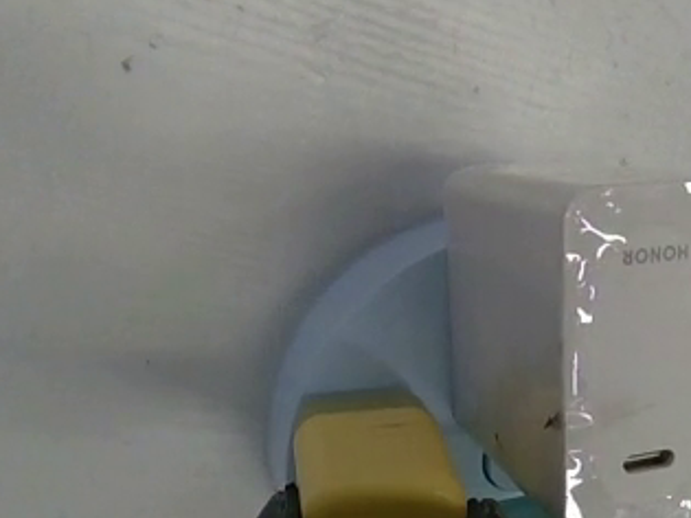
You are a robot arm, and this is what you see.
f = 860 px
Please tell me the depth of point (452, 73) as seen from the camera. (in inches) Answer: It's roughly 7.8 inches from the lens.
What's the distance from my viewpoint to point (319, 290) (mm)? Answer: I'd estimate 201 millimetres.
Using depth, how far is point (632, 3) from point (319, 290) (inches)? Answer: Somewhere around 4.0 inches.
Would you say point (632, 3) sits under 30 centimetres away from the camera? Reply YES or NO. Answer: YES.
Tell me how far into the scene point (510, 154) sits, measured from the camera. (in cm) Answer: It's about 20.6 centimetres away.
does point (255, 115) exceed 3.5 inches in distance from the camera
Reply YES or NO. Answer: YES.
